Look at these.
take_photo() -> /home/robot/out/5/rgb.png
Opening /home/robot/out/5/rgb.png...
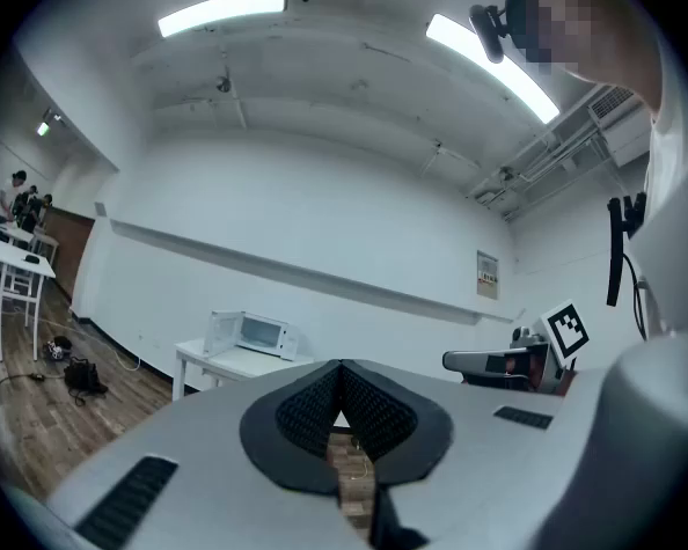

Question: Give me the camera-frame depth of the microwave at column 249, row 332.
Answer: Roughly 1.32 meters.

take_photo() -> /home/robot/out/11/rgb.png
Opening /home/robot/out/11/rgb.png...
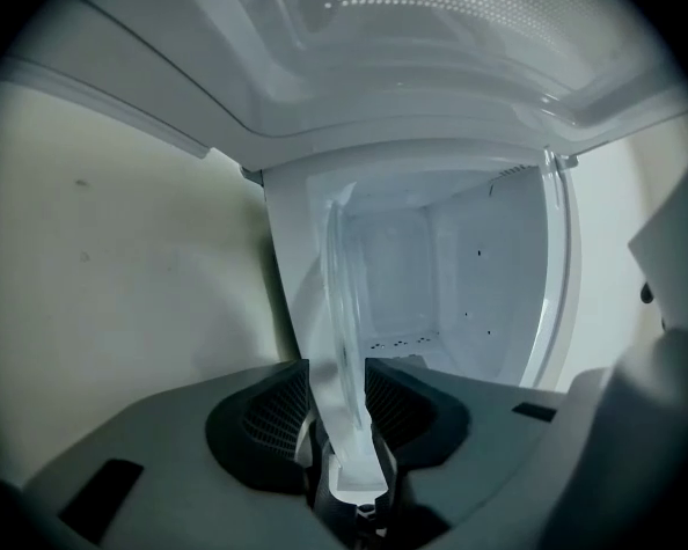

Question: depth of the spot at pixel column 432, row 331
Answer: It's 0.38 meters away.

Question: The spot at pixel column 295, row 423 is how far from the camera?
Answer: It's roughly 0.09 meters from the lens.

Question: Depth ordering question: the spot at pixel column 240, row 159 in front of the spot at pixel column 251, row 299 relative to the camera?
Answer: Yes.

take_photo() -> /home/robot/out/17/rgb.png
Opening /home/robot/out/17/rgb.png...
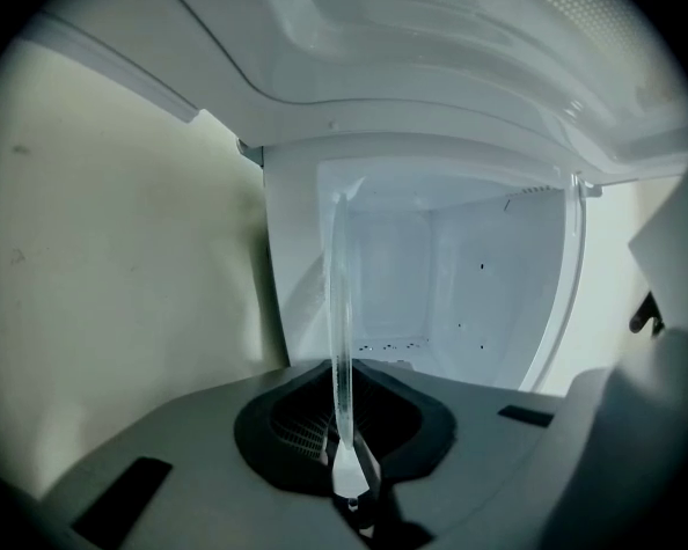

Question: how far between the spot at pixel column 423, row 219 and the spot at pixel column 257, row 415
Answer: I get 0.37 meters.

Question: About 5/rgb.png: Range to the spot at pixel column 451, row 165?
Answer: Around 1.83 meters.

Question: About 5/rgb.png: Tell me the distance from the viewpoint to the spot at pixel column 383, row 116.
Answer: Approximately 1.49 meters.

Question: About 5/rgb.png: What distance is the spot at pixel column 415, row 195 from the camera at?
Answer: Around 1.91 meters.

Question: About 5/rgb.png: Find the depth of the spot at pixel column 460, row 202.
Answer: It's roughly 2.05 meters from the lens.

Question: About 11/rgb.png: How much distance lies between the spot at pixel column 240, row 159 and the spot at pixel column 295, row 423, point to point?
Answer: Around 0.15 meters.

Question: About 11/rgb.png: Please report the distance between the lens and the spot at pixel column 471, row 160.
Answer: 0.09 meters.

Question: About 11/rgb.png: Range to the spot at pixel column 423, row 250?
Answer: The depth is 0.36 meters.

